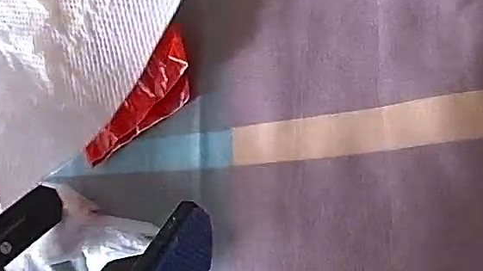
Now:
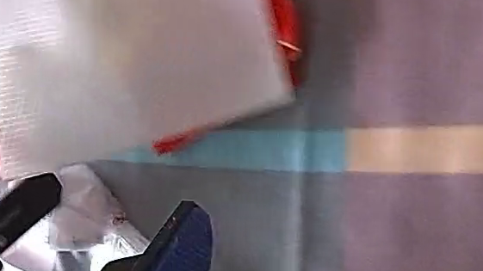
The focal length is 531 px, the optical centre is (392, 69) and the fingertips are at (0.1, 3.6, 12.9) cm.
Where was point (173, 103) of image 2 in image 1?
[90, 117]
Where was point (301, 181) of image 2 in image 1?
[199, 177]
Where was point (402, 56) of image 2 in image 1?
[272, 59]
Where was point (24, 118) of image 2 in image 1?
out of view
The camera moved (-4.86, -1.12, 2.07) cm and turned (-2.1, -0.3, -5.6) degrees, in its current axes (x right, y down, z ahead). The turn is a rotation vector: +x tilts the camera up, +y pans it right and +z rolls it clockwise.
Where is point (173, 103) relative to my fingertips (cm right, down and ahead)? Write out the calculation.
In image 1: (90, 117)
Lens distortion: too large to triangulate
Depth ≈ 17.7 cm
Right of the camera ≈ -7.8 cm
Down from the camera ≈ 1.2 cm
Offset = (right, down, depth) - fingertips = (-7.8, 1.2, 17.7) - (0.1, 3.6, 12.9) = (-7.9, -2.4, 4.8) cm
Is that point where the fingertips would close? no
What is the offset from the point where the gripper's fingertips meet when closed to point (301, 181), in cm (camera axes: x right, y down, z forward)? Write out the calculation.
In image 1: (199, 177)
Lens distortion: too large to triangulate
Depth ≈ 18.4 cm
Right of the camera = (x - centre x) × depth / focal length = (301 - 392) × 18.4 / 531 = -3.2 cm
Down from the camera = (y - centre y) × depth / focal length = (181 - 69) × 18.4 / 531 = 3.9 cm
Offset = (right, down, depth) - fingertips = (-3.2, 3.9, 18.4) - (0.1, 3.6, 12.9) = (-3.3, 0.3, 5.5) cm
Is that point where the fingertips would close? no
